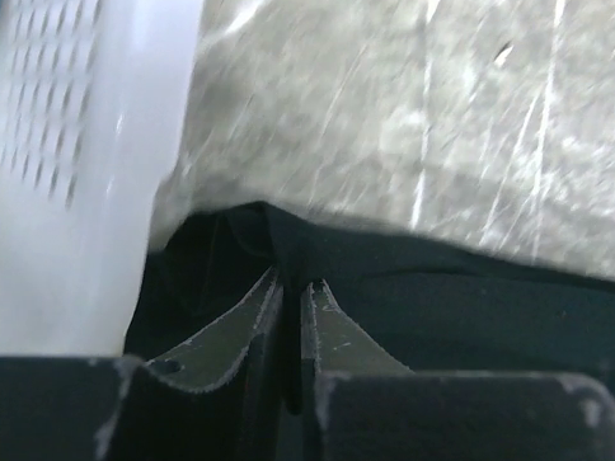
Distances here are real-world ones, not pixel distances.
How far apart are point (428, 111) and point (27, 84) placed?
0.638 ft

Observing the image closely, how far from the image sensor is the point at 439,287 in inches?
11.44

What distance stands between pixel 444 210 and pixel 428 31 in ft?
0.327

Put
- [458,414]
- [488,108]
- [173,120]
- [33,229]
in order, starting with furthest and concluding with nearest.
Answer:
[488,108], [33,229], [173,120], [458,414]

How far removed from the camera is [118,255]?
0.352ft

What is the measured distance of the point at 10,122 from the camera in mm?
158

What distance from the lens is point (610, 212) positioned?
0.368 meters

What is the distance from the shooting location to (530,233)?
0.330 metres

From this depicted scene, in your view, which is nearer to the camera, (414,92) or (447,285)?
(414,92)

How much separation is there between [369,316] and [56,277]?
0.180 metres

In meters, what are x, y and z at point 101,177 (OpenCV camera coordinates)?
(-0.044, -0.011, 0.105)

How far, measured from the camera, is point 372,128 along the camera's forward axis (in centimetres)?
25.4

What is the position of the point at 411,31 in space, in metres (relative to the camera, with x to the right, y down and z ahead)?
(0.053, -0.103, 0.252)

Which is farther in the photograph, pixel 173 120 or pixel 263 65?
pixel 263 65

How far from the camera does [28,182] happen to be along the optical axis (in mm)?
140

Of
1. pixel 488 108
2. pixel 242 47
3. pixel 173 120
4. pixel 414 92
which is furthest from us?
pixel 488 108

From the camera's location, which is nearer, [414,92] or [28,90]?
[28,90]

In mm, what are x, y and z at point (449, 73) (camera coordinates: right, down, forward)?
(78, -87, 269)

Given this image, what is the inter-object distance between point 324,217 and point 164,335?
9.4 centimetres

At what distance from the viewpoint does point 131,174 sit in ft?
0.344

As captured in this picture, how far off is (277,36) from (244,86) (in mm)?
28

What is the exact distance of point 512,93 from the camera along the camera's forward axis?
0.295m

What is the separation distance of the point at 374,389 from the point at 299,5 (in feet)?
0.722
